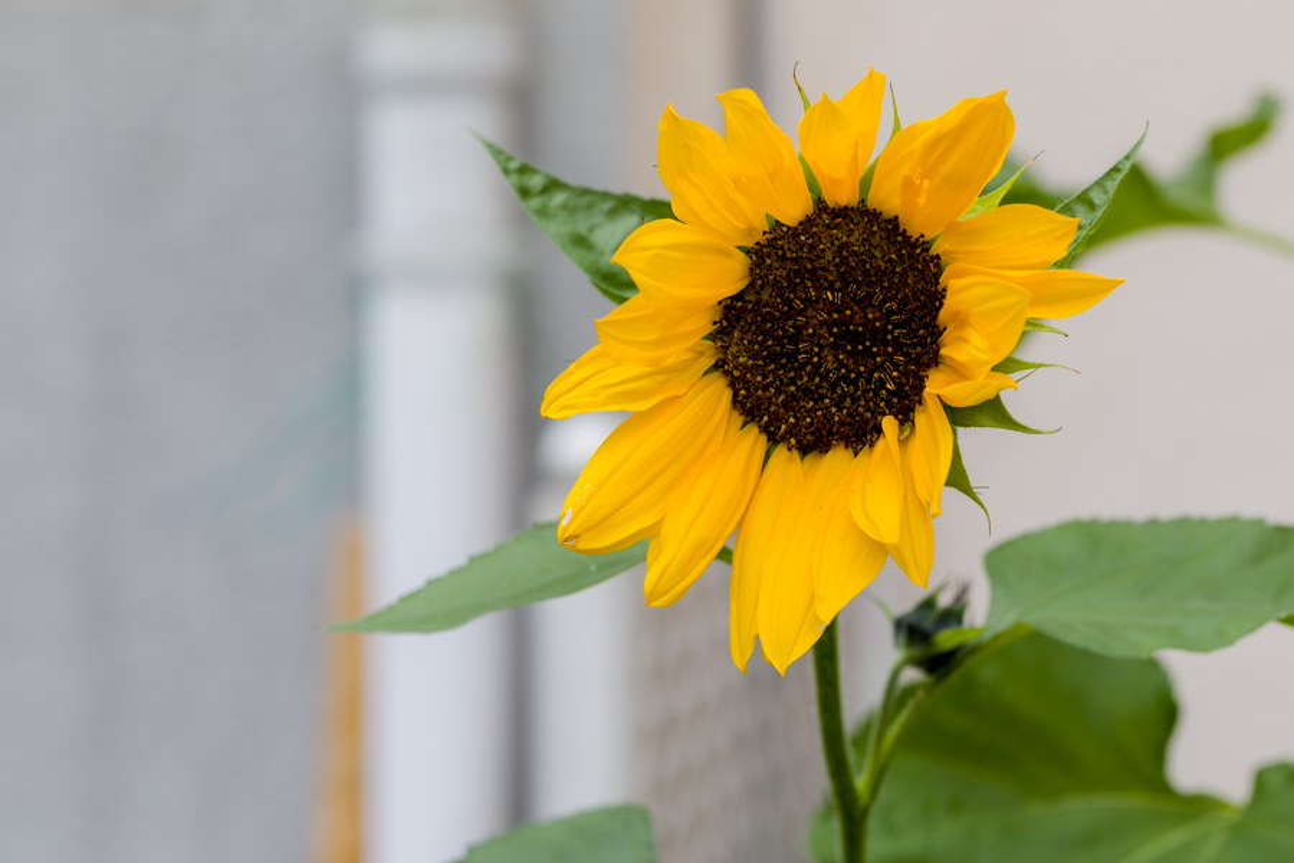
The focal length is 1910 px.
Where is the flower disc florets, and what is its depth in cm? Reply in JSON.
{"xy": [831, 328], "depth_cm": 41.9}
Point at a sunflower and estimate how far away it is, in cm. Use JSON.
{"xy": [805, 351], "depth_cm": 42.9}
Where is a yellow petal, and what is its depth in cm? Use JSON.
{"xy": [785, 563], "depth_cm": 40.3}
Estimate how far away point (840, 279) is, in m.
0.420
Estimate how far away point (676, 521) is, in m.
0.409
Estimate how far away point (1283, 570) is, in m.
0.458
